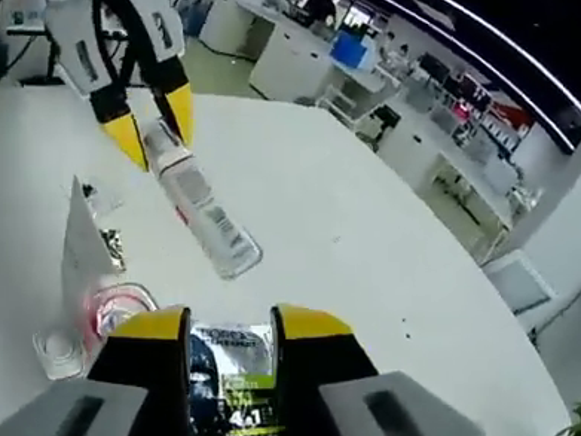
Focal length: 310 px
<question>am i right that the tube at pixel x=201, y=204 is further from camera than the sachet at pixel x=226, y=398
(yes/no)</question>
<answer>no</answer>
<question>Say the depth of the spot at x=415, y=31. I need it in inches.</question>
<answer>181.3</answer>
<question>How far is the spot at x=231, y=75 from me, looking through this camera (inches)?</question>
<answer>114.2</answer>
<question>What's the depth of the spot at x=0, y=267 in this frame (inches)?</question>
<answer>8.5</answer>
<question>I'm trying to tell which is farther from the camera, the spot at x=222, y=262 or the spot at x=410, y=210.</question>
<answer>spot at x=410, y=210</answer>
